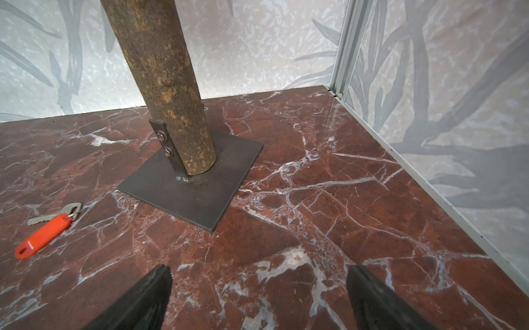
Operator: Determine if the end effector, advanced 0.2 m along its pointing direction, would still be short of the dark base plate at (x=197, y=201).
1. No
2. Yes
Robot: 1
Operator: Is the gap between the fingertips and the orange-red tag at (x=61, y=223) smaller than 0.32 m?
1. Yes
2. No
Robot: 1
Operator: Is the dark base plate at (x=197, y=201) found on the right side of the jaws from the camera's view?
1. No
2. Yes
Robot: 1
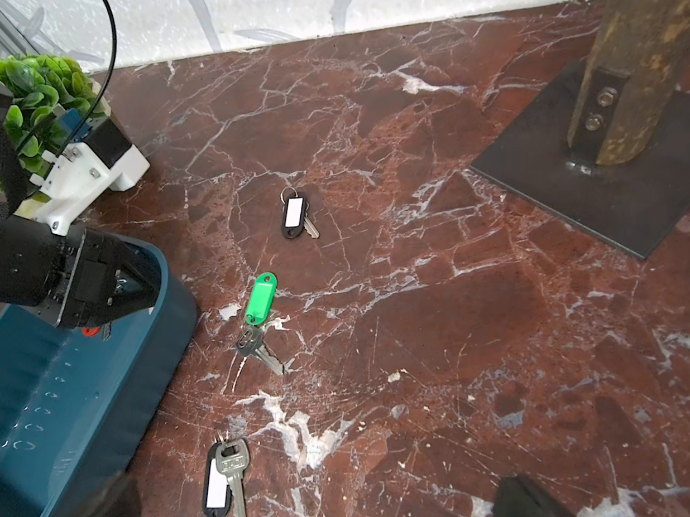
Operator: Determine if the end effector, advanced 0.5 m along its pointing direction, would still be short of the green-tagged key at (x=258, y=306).
1. Yes
2. No
Robot: 2
Operator: Is the gap between the fingertips and the white label at (x=292, y=220) smaller than 0.65 m?
1. Yes
2. No
Robot: 1
Operator: Is the green-tagged key at (x=258, y=306) found on the right side of the jaws from the camera's view?
1. Yes
2. No
Robot: 2
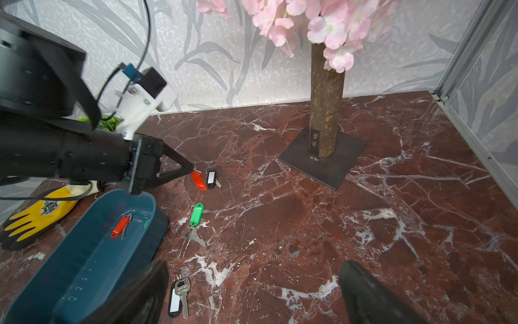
Operator: Determine if the end effector, advanced 0.1 m along its pointing direction, would still be short of the green-tagged key at (x=198, y=208).
1. No
2. Yes
Robot: 2
Operator: Is the green-tagged key at (x=198, y=208) found on the right side of the jaws from the camera's view?
1. Yes
2. No
Robot: 2
